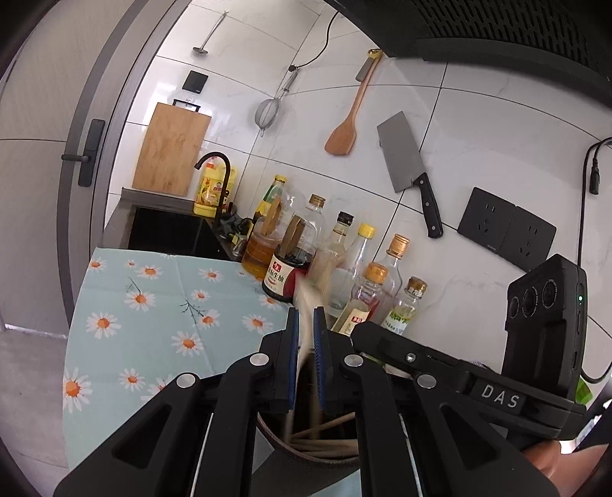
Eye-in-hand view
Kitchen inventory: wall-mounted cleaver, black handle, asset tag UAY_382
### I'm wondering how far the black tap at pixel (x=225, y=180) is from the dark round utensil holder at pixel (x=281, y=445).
~90.0 centimeters

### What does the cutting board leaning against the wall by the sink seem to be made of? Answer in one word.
Wood

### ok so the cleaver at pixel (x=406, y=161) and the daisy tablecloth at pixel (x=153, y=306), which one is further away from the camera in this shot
the cleaver

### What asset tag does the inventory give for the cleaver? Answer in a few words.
Asset tag UAY_382

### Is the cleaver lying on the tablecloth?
No, it's on the wall.

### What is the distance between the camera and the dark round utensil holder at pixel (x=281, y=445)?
~9.0 centimeters

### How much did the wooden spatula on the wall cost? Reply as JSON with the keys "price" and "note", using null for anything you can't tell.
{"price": null, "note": "The photo doesn't show what the spatula cost, so I can't tell."}

